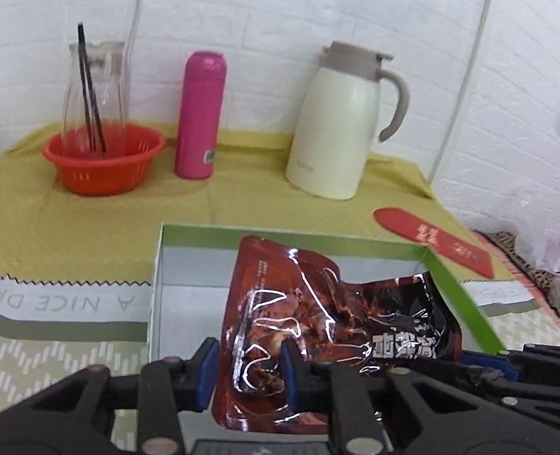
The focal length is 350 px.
What's the camera's distance to the green-rimmed open box at (459, 287) (cm)?

30.9 cm

Along the viewing direction, how far away is the spot at pixel (3, 68) (cm)?

40.9 cm

Looking at this photo, would you say the spot at pixel (117, 5) is nearer to the camera than the spot at pixel (200, 403)? (Y/N)

N

How far back is the spot at pixel (116, 249) relative to the spot at pixel (123, 354), as seen by the camera (cm)?

10.9 cm

Estimate the camera's range to the spot at pixel (143, 273). I need it in cm.

32.5 cm

